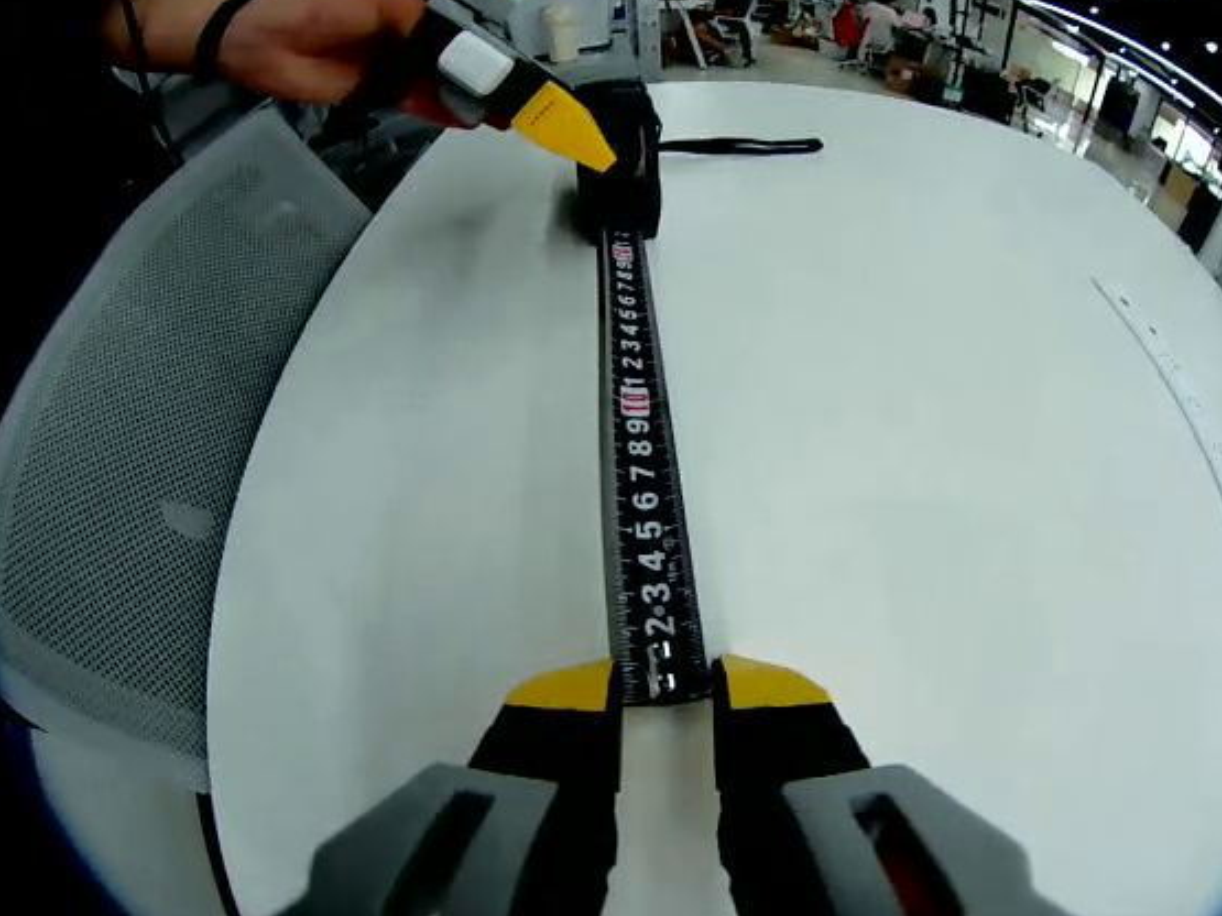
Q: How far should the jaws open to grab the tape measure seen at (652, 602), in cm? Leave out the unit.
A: 2.3
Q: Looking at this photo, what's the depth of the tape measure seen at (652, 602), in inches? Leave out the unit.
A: 4.7
